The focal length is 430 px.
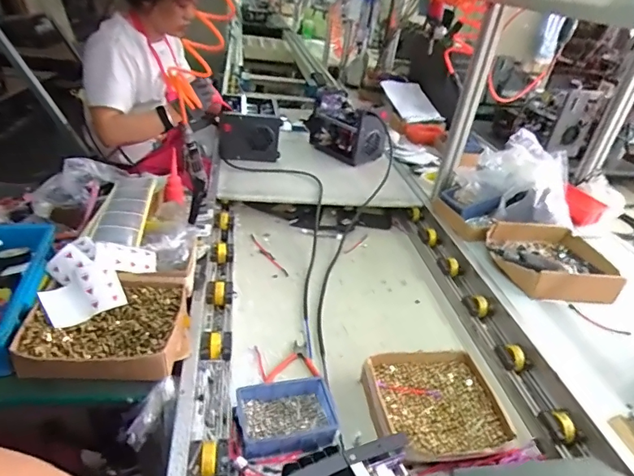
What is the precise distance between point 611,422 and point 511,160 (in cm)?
78.3

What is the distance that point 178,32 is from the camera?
1361 millimetres

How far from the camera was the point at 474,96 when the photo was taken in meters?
1.093

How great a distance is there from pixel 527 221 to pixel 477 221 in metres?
0.122

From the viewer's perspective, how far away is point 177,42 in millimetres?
1228

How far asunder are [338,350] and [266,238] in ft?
1.406

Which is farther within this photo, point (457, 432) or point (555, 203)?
point (555, 203)

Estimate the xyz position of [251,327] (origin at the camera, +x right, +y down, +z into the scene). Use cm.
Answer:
(-13.1, 17.8, 85.8)

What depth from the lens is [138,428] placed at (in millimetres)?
580

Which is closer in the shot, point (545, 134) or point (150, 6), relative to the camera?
point (150, 6)

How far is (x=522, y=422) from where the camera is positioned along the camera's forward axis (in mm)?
728

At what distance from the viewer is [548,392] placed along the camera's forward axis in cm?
76.0

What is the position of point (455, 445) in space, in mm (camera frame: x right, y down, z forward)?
(214, 321, 666)

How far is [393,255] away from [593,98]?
45.05 inches

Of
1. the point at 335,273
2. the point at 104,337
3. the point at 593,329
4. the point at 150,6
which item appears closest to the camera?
the point at 104,337

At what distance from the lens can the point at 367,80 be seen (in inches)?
83.89

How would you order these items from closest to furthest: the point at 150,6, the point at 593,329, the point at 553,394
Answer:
the point at 553,394, the point at 593,329, the point at 150,6

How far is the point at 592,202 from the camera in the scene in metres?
1.194

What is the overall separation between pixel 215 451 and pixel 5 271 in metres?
0.484

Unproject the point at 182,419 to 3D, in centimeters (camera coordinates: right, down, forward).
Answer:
(-18.3, 24.7, 58.5)

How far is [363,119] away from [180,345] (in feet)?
3.135

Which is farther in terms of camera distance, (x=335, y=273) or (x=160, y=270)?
(x=335, y=273)

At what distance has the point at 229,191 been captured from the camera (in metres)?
1.202
